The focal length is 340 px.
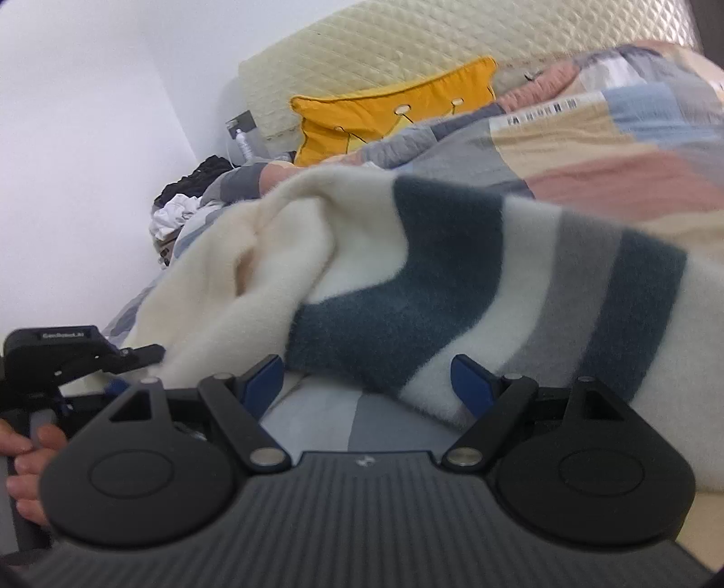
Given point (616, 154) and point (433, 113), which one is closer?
point (616, 154)

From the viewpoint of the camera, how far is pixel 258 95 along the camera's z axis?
112.3 centimetres

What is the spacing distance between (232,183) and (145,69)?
1114mm

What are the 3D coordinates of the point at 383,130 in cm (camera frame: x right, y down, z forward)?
(4.0, -40.4, 85.1)

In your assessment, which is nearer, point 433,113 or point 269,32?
point 433,113

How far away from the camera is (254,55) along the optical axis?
104.8cm

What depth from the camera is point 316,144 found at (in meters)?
0.954

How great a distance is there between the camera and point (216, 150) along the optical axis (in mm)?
1415

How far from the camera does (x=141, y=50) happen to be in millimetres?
1073

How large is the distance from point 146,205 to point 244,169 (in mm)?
740

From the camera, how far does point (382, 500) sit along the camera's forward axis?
46 millimetres

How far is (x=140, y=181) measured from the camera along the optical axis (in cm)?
114.1

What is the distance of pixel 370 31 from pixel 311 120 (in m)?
0.378

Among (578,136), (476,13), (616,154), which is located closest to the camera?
(616,154)

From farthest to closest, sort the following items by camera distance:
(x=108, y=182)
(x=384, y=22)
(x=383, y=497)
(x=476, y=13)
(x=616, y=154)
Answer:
1. (x=108, y=182)
2. (x=384, y=22)
3. (x=476, y=13)
4. (x=616, y=154)
5. (x=383, y=497)

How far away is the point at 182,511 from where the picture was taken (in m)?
0.038

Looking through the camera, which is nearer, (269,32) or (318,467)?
(318,467)

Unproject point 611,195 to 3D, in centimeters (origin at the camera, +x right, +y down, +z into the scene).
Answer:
(27.5, -9.6, 30.0)

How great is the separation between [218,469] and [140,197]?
1.479m

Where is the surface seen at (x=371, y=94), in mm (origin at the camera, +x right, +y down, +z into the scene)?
(10, -569, 928)

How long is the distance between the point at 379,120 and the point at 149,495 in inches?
38.13

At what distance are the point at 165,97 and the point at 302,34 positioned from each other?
82.3 cm

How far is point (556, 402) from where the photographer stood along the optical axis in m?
0.077
